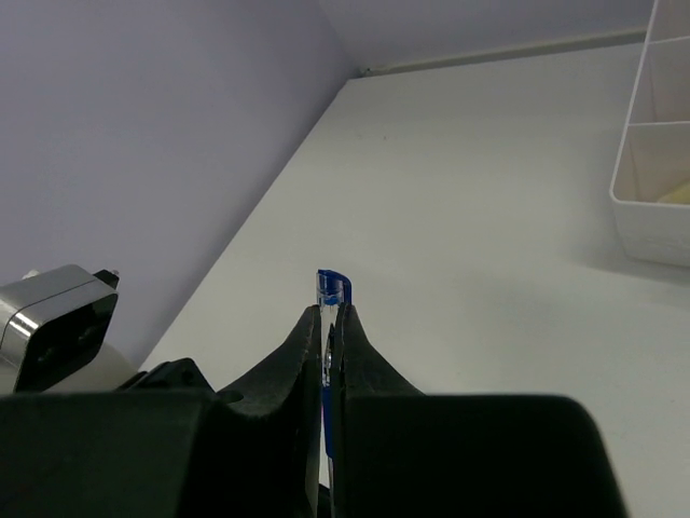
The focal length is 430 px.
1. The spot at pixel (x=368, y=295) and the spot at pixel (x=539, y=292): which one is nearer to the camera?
spot at pixel (x=539, y=292)
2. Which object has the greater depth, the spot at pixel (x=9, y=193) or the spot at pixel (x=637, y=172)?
spot at pixel (x=9, y=193)
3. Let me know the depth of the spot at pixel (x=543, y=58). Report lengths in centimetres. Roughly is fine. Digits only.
50
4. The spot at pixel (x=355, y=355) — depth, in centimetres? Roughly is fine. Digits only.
10
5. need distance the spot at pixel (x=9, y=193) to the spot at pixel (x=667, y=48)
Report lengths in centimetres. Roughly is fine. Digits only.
65
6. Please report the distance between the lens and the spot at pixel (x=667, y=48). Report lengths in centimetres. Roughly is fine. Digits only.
27
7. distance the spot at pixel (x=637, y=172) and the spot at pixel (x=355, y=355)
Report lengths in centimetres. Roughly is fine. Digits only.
30
